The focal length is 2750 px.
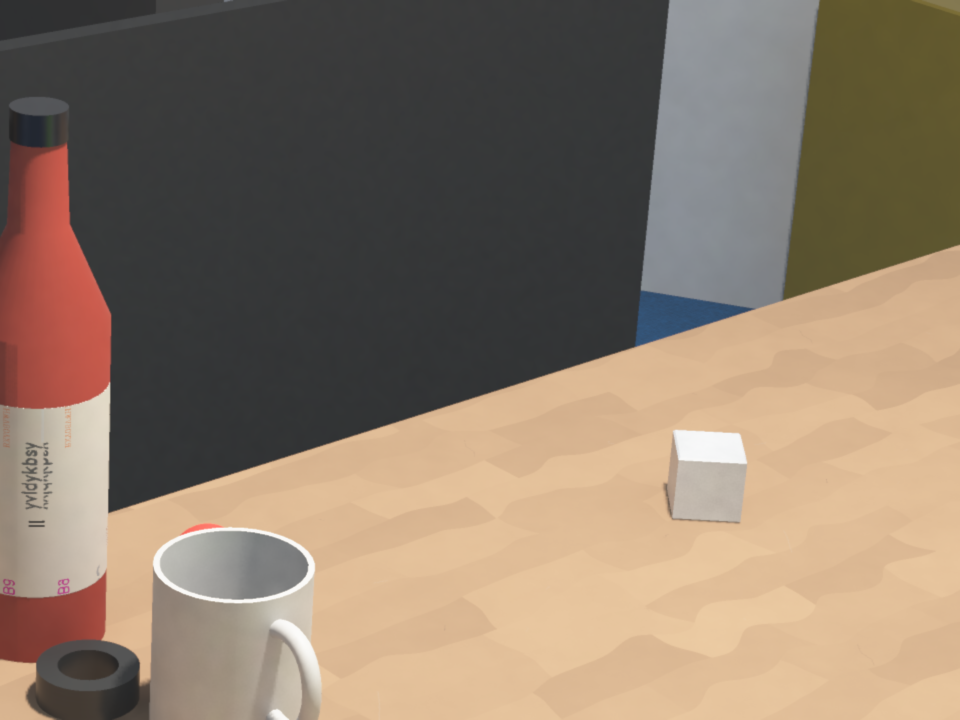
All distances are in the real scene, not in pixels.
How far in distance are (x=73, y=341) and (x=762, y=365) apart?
2.145ft

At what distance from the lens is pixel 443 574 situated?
1604 millimetres

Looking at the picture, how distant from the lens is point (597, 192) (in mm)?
2395

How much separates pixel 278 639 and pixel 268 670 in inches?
0.68

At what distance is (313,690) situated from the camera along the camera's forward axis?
4.455 ft

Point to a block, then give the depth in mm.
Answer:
[706, 476], 1679 mm

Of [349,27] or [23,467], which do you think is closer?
[23,467]

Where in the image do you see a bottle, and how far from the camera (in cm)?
(50, 402), 141.9 cm

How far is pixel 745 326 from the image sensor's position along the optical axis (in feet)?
6.524

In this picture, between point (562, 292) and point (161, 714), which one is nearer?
point (161, 714)

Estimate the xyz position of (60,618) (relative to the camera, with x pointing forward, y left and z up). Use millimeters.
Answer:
(1472, 224, -138)

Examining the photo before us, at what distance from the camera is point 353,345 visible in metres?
2.250

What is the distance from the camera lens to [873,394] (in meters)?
1.891

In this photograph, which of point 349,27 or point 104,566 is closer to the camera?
point 104,566

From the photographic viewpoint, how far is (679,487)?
1682 mm

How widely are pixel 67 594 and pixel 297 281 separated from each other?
0.742 meters

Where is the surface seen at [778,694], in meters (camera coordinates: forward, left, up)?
(1.502, -0.163, -0.182)

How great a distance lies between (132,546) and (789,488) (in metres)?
0.422

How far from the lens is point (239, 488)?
5.541ft
